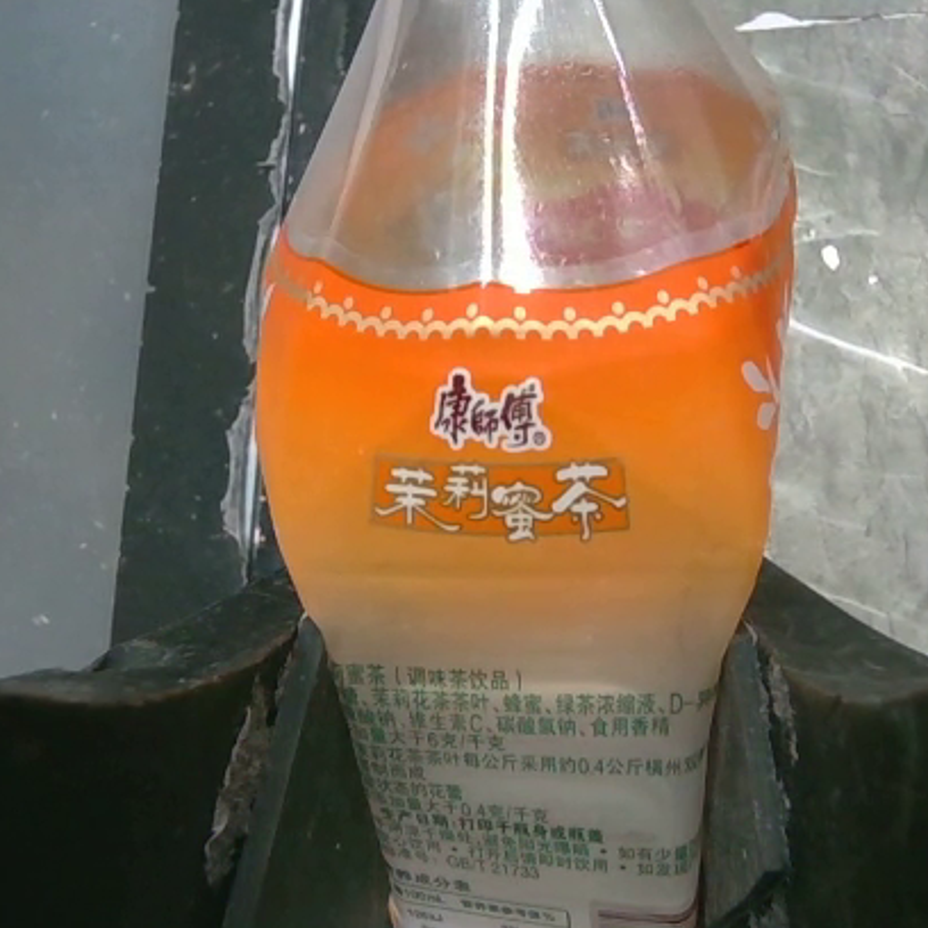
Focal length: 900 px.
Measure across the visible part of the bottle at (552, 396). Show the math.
Actual size ~ 5.1 cm
Endpoints: (260, 373), (777, 415)
Size in the image = sqrt((777 - 260)**2 + (415 - 373)**2) = 519 px
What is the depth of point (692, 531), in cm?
7.9
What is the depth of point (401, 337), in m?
0.080
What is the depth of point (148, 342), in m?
0.335
